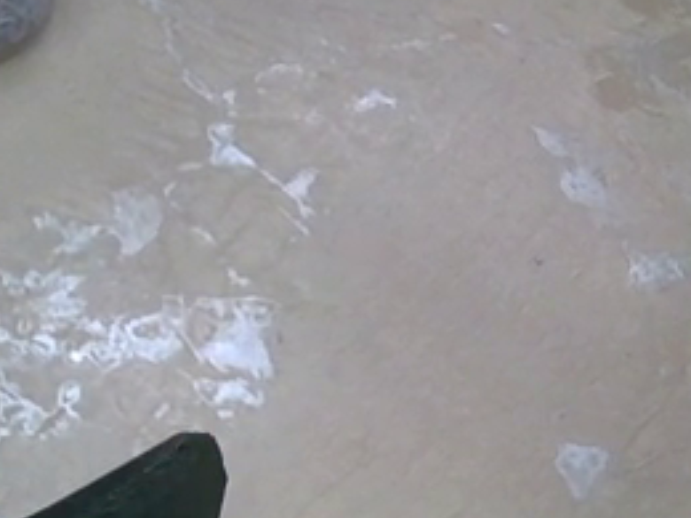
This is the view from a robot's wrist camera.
1. what is distance of the point at (474, 78) to the camera
34.2 cm
2. Estimate, in the real 3D scene, the distance from the point at (474, 78) to the point at (330, 394).
11.4 cm
3. Quick one: depth of the point at (227, 407)?
31.2 cm
4. What's the depth of the point at (330, 394) in this frame?
31.4 cm
5. Range to the point at (123, 166)?
32.8 cm
